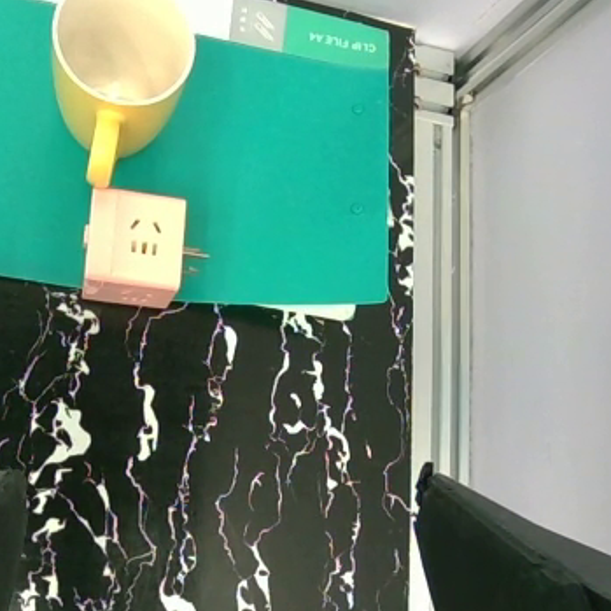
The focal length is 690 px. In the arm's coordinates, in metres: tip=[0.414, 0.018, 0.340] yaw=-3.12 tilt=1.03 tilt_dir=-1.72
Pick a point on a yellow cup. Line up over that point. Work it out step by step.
Yellow cup: pixel (125, 46)
Spot straight below the gripper: (90, 495)
Error right in the image: about 0.010 m
Error up in the image: about 0.288 m
Image right, in the arm's axes = (cos(yaw), sin(yaw)) = (cos(-3.12), sin(-3.12)) = (-1.000, -0.022)
Image up, in the arm's axes = (-sin(yaw), cos(yaw)) = (0.022, -1.000)
Move = error right * image right + error up * image up = 0.010 * (-1.000, -0.022) + 0.288 * (0.022, -1.000) = (-0.004, -0.288) m
Goal = tip + move = (0.414, 0.018) + (-0.004, -0.288) = (0.410, -0.270) m
Length of the move = sqrt((-0.004)^2 + (-0.288)^2) = 0.288 m
Already lined up (within 0.02 m)? 0.288 >= 0.02, so no
